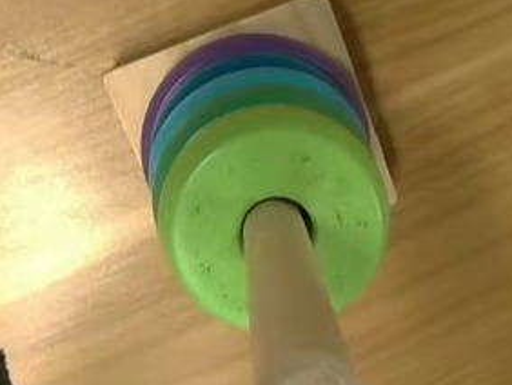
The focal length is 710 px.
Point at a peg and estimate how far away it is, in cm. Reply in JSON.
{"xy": [285, 309], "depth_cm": 11.7}
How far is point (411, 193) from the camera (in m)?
0.288
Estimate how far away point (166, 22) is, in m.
0.263
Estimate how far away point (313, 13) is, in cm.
24.9
